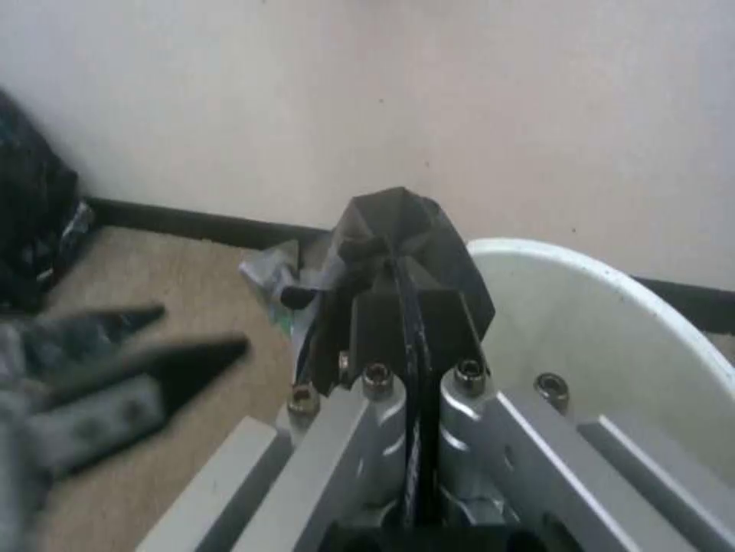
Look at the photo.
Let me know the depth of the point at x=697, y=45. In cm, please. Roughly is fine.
About 35 centimeters
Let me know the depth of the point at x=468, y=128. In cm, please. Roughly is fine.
About 47 centimeters
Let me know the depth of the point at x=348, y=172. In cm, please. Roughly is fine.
About 56 centimeters
